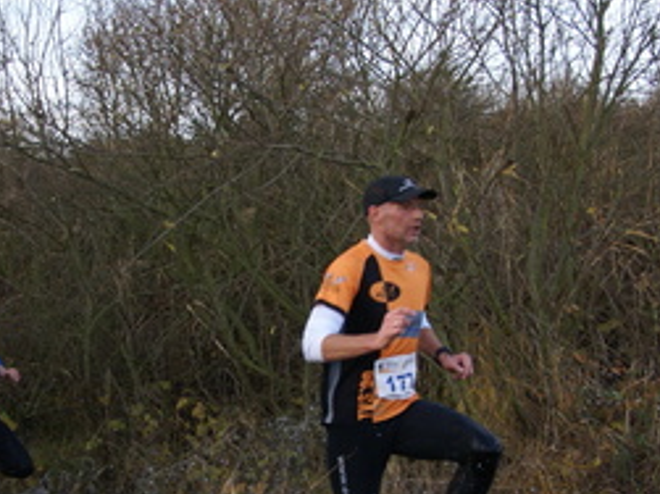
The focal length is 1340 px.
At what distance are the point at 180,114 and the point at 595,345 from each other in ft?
10.8

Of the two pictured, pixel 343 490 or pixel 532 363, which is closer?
pixel 343 490

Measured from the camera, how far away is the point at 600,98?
9.07 m

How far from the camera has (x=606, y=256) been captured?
8.76 meters

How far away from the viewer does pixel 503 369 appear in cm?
832

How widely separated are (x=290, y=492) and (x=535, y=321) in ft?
6.18

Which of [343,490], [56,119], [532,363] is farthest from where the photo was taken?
[56,119]

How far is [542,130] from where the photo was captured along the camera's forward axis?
893 cm

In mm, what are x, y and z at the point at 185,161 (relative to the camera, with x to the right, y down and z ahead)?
(-1022, -600, 9515)

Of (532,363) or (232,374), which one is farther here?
(232,374)

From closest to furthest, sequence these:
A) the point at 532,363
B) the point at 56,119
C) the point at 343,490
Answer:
1. the point at 343,490
2. the point at 532,363
3. the point at 56,119

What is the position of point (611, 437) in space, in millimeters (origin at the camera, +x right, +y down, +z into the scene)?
(1477, 1007, 7136)

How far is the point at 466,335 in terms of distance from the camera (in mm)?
8634

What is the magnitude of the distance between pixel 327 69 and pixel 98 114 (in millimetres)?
1976

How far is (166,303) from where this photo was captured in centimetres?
1021

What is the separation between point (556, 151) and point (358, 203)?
1.33 meters

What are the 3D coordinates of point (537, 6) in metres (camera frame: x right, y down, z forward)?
(1.31, -1.52, 8.85)

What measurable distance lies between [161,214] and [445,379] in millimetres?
2494

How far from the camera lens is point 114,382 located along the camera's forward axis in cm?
1027

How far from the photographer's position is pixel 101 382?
1041cm

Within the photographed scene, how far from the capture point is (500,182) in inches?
347

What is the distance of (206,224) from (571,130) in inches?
101
